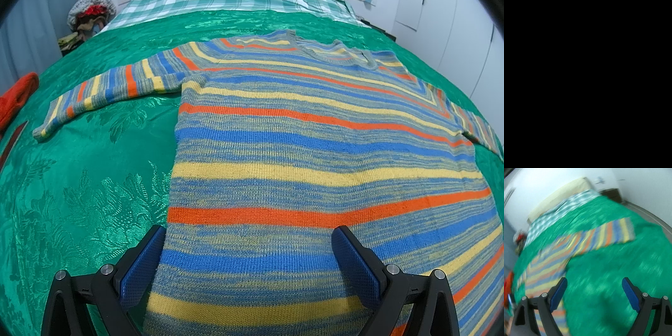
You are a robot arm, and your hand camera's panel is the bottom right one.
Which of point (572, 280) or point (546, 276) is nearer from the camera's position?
point (572, 280)

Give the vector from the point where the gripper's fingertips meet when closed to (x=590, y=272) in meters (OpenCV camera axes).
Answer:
(-0.004, 0.012, 0.084)

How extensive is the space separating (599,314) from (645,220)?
0.32 metres

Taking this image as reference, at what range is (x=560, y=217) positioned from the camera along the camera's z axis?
107.2 centimetres

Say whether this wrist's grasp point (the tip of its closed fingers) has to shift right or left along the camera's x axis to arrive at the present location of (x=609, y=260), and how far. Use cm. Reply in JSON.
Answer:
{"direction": "right", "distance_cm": 4.4}

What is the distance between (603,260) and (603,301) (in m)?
0.11

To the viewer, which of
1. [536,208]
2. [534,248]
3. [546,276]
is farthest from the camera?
[536,208]

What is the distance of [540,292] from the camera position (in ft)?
0.86

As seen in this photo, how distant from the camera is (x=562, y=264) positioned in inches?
11.55

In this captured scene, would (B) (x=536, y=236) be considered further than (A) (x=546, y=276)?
Yes

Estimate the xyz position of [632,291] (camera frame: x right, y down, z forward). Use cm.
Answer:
(4.9, 4.4, 7.0)

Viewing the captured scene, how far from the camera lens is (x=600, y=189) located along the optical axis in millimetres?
1385

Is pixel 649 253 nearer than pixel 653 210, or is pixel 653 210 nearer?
pixel 649 253

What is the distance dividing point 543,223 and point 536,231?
245 millimetres

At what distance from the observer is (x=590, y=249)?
0.27 metres

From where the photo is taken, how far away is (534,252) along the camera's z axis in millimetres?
642

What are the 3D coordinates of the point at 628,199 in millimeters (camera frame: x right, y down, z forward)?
(834, -1169, 1270)

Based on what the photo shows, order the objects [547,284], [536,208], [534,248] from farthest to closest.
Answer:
1. [536,208]
2. [534,248]
3. [547,284]

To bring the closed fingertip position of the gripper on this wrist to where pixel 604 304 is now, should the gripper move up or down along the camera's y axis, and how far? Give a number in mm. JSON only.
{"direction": "down", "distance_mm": 68}

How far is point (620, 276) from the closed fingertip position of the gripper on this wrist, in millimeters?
69

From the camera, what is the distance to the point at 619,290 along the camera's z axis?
0.462ft

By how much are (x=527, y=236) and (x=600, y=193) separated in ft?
6.08

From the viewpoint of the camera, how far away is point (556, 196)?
1274 mm

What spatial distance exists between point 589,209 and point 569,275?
56.5 cm

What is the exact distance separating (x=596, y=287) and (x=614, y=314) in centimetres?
8.0

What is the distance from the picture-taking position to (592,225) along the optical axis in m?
0.36

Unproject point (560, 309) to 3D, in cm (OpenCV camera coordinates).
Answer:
(-8.6, 16.5, 17.7)
